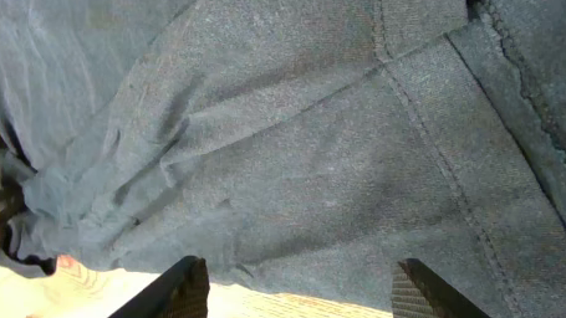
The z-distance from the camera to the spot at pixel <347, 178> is 0.152 meters.
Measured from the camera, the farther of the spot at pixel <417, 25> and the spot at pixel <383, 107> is the spot at pixel <383, 107>.
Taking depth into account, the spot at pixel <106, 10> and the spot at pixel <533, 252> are 0.236 meters apart.
